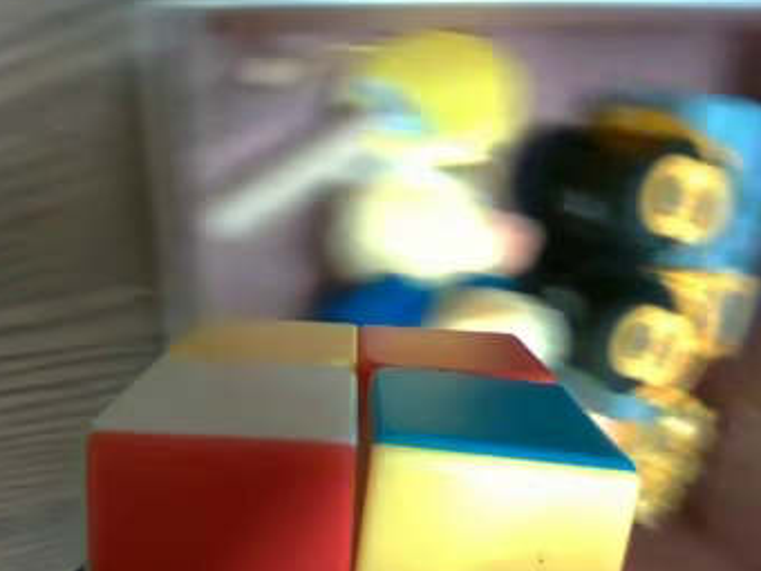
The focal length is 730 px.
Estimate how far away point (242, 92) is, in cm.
23.1
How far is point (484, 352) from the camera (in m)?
0.100
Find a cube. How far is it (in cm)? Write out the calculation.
Position in the image: (500, 489)
Edge pixels: (362, 524), (625, 548)
Apparent span = sqrt((625 - 362)**2 + (548 - 524)**2) = 264 px
Physical span ~ 2.5 cm
Depth = focal length * physical span / apparent span = 730 * 2.5 / 264 = 6.9 cm
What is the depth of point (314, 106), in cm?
23.5
